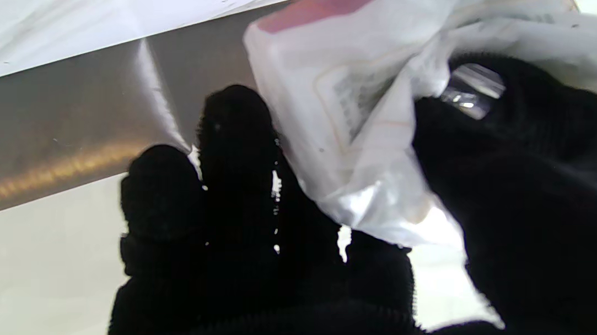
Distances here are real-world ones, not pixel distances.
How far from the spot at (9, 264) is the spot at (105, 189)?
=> About 159 millimeters.
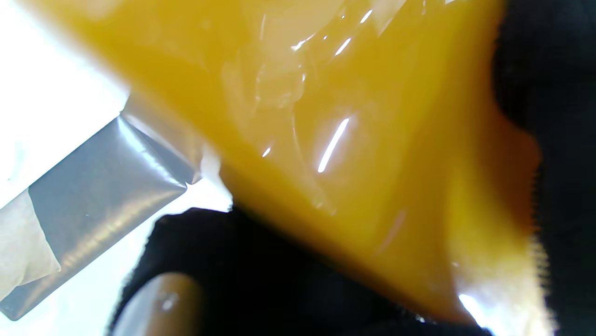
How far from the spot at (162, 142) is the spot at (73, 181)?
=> About 176 millimeters.
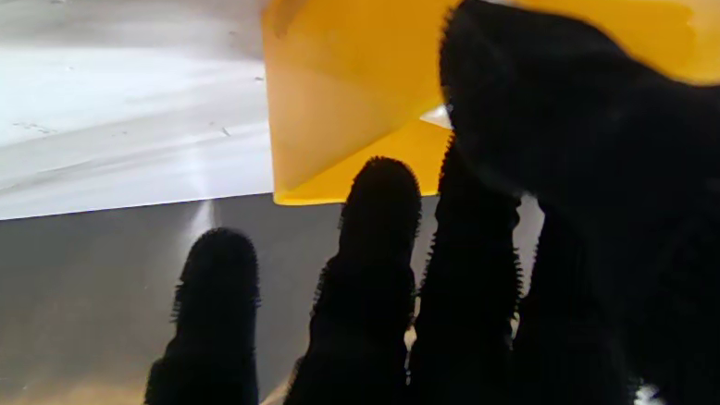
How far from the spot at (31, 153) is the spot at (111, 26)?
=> About 140 millimeters.
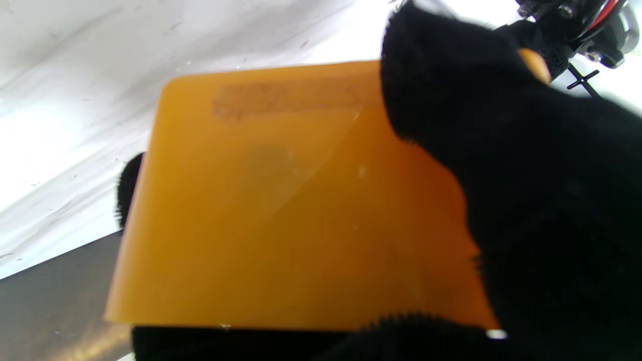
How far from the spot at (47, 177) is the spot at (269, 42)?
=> About 244 millimeters.
